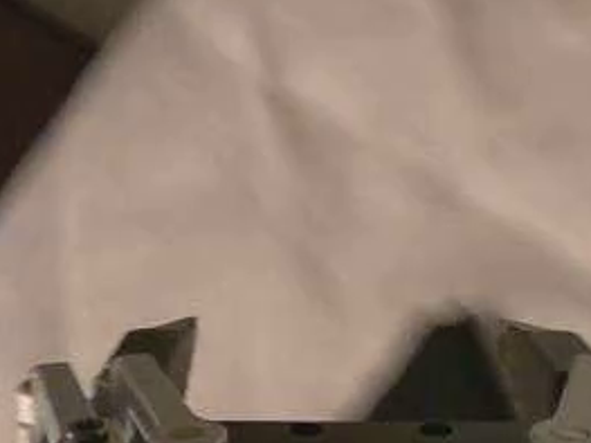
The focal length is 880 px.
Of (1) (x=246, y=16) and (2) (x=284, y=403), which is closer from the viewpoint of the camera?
(2) (x=284, y=403)

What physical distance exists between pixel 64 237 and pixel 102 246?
175 millimetres

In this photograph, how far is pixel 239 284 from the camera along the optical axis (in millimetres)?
522

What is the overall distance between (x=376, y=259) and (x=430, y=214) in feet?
0.129

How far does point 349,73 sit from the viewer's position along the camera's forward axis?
1.742 feet

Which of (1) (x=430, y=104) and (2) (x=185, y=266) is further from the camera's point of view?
(2) (x=185, y=266)

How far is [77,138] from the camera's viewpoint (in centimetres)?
123.0

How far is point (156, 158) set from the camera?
807 mm

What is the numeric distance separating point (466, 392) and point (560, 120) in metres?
0.116

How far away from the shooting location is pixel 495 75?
1.316ft

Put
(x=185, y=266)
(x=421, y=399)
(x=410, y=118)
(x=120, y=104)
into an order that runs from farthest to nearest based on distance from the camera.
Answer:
(x=120, y=104)
(x=185, y=266)
(x=410, y=118)
(x=421, y=399)

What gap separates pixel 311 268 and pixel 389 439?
0.336 metres

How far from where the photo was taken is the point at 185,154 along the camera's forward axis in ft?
2.411

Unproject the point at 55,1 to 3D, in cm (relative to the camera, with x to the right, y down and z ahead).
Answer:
(-89.9, -82.5, 324.7)

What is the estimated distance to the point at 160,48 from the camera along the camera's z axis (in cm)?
107.5

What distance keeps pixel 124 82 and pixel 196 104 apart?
40.2 centimetres

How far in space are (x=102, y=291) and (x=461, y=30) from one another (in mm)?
415

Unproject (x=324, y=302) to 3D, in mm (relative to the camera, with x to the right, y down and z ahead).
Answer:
(15, 40, 450)

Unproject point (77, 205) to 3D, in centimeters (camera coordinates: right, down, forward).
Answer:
(-24.4, -1.9, 99.5)

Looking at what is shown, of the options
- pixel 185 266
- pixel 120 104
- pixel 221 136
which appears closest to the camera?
pixel 185 266

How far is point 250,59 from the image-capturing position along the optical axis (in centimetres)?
67.9

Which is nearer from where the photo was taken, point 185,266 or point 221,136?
point 185,266

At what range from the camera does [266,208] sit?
1.769 feet
